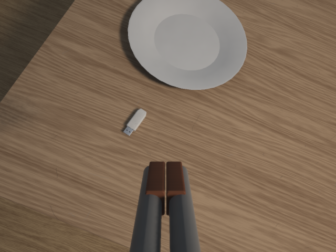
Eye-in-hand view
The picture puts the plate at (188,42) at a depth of 41.8 cm.
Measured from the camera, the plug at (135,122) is 35.0 cm away.
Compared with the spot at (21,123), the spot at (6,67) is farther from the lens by 83.4 cm.
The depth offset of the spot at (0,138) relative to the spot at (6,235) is -61.9 cm.
